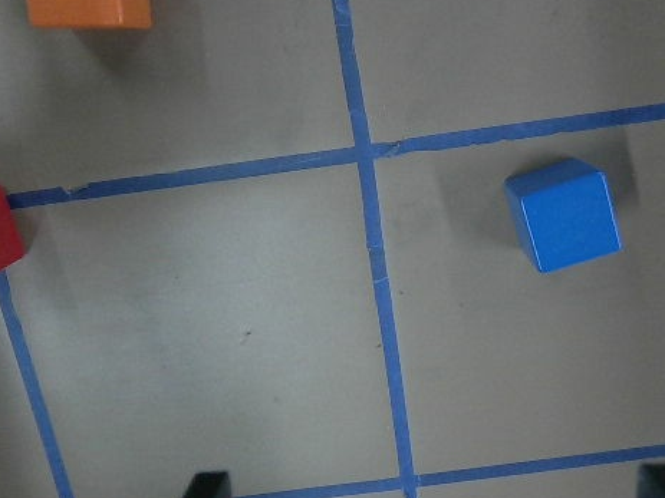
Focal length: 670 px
**Question:** Which is the closer of the two, the spot at pixel 404,114 or the spot at pixel 204,393?
**Answer:** The spot at pixel 404,114.

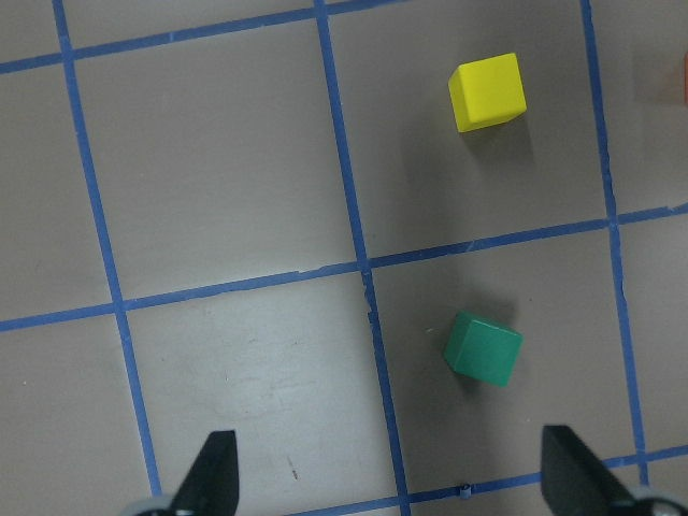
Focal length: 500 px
**Question:** Which is the closer of the two, the spot at pixel 548,454 or the spot at pixel 89,49?
**Answer:** The spot at pixel 548,454.

